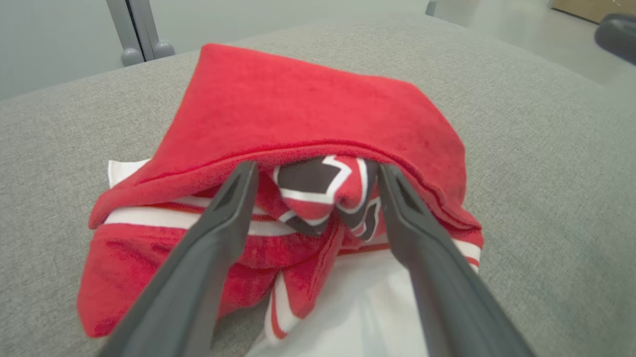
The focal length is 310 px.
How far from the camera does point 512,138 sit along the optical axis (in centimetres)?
28.7

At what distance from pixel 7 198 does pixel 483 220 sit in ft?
1.005

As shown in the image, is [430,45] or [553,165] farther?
[430,45]

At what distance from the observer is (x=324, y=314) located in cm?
15.6

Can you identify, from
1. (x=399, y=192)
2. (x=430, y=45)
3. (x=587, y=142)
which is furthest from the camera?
(x=430, y=45)

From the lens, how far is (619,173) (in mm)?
283

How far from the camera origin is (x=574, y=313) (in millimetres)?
188

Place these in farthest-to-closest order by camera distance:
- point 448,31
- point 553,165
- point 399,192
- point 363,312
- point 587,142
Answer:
1. point 448,31
2. point 587,142
3. point 553,165
4. point 363,312
5. point 399,192

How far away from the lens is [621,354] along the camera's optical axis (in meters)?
0.175

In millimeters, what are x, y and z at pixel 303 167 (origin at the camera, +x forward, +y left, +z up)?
(106, 5, 4)

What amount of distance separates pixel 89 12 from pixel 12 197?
52.6cm

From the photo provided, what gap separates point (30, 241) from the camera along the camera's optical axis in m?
0.156

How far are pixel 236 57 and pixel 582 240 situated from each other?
268mm

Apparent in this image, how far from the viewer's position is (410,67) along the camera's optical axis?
0.355 m

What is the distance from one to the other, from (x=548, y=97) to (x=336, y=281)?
35.8cm

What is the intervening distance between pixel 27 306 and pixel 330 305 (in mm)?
146

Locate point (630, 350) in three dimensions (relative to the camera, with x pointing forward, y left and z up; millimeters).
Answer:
(177, -183, -101)

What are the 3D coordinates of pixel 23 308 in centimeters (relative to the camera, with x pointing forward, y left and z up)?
(13.5, 13.8, -6.2)

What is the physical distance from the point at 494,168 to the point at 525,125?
0.305 feet

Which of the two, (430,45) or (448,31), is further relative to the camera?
(448,31)

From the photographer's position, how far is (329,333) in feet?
0.496

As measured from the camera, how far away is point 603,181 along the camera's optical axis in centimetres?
27.1
